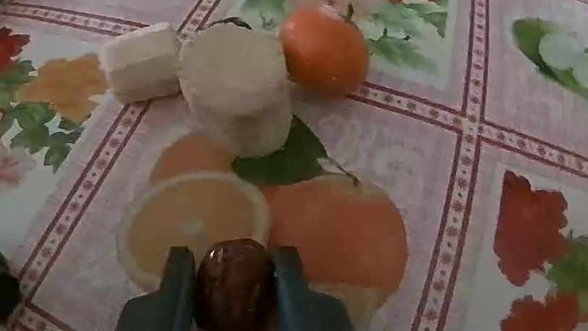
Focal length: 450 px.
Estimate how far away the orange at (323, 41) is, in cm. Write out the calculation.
Real span ≈ 3.2 cm
Endpoints: (314, 5), (337, 97)
Span in the image = √((337 − 314)² + (97 − 5)²) = 95 px
Distance from the camera = focal length × real span / span in the image = 450 × 3.2 / 95 = 15.2 cm
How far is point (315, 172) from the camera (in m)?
0.15
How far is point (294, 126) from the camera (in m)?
0.16
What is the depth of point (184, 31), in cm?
18.8
